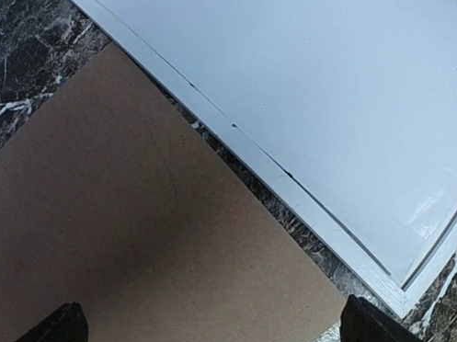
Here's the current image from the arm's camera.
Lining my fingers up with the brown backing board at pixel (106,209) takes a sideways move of 8.3 centimetres to the left.
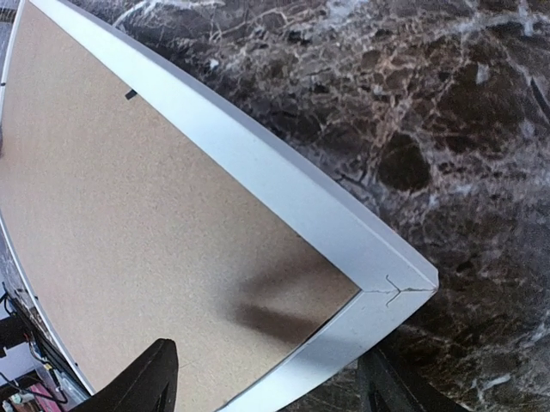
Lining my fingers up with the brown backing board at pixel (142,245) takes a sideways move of 6.1 centimetres to the left.
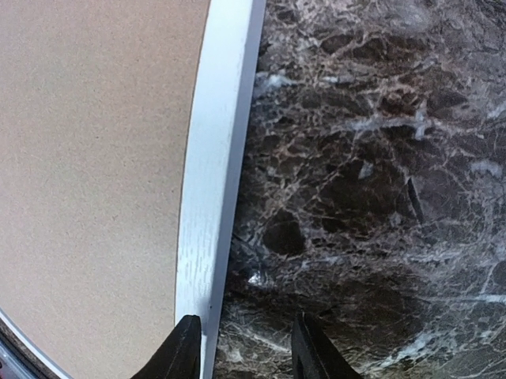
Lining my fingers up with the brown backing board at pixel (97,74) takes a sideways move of 7.5 centimetres to the left.
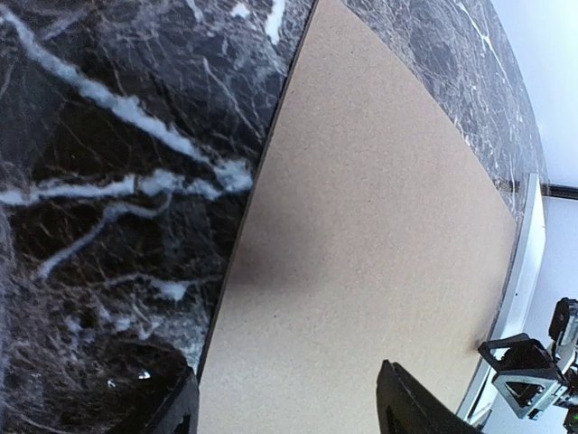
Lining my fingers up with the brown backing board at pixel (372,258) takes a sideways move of 4.1 centimetres to the right.
